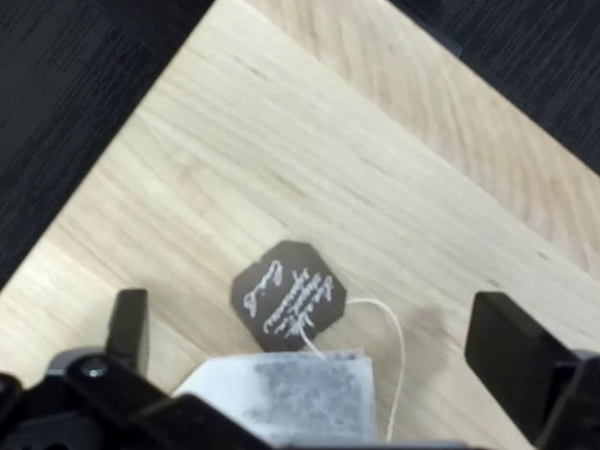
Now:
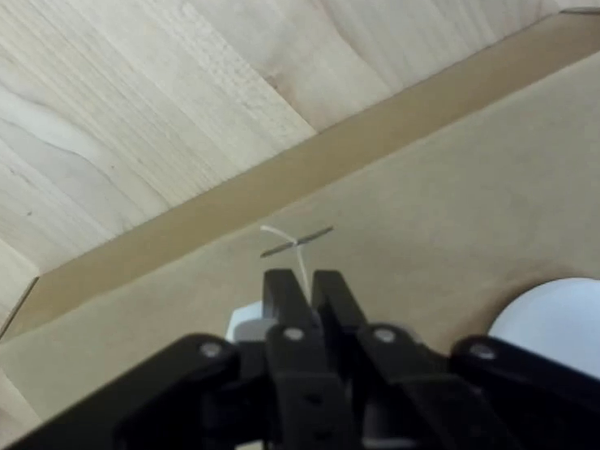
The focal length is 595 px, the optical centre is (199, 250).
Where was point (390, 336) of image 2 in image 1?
on the gripper
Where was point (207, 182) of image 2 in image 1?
out of view
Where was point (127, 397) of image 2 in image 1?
on the gripper
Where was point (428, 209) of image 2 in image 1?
out of view
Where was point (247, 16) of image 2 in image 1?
out of view
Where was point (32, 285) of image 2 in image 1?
out of view
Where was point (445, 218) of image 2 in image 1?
out of view
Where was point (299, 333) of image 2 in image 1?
on the gripper
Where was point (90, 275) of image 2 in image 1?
out of view
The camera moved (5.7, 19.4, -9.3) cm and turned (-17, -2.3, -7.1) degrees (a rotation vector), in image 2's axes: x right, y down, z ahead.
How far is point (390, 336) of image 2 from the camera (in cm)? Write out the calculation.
Match in image 1: it moves with the camera, so can't triangulate
Depth ≈ 12.7 cm
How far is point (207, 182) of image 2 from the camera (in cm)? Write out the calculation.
Match in image 1: out of view, so can't triangulate
Depth ≈ 33.6 cm
